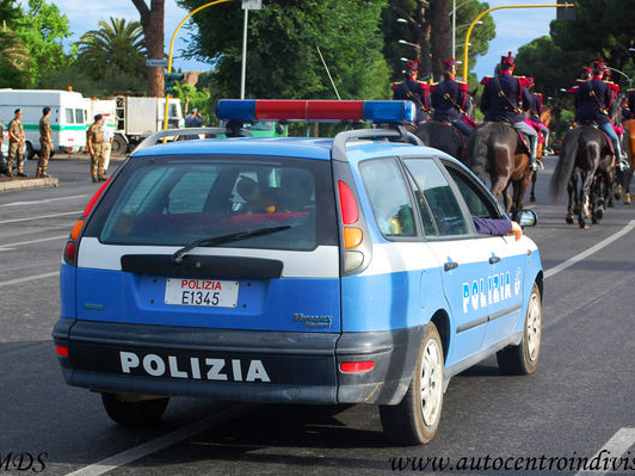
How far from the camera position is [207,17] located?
198ft

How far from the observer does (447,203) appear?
708 cm

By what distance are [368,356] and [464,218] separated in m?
1.73

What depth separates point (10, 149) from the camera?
34.4 meters

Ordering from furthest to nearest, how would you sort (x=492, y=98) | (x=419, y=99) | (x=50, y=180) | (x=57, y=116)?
1. (x=57, y=116)
2. (x=50, y=180)
3. (x=419, y=99)
4. (x=492, y=98)

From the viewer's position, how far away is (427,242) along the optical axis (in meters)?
6.47

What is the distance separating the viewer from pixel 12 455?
6098mm

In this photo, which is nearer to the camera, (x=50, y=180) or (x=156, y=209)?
(x=156, y=209)

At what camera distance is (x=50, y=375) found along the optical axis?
8.18 metres

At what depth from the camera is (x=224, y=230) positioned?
5962 mm

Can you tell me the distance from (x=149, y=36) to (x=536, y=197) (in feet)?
76.9

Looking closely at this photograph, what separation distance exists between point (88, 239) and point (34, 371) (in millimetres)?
2440

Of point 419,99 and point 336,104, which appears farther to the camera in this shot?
point 419,99

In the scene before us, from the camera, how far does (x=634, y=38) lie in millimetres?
79881

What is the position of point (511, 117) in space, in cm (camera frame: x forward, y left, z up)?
(1921, -296, 184)

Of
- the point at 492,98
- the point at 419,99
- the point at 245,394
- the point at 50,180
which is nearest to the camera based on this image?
the point at 245,394

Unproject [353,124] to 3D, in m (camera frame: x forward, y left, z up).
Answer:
(8.71, -0.25, 0.78)

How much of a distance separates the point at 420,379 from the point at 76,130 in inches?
1902

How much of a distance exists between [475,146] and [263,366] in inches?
528

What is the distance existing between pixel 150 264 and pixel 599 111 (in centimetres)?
1640

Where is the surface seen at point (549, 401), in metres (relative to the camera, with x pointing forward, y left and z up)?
(7.52, -1.39, -0.98)

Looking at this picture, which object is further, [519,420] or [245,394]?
[519,420]

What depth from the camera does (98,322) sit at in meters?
6.05
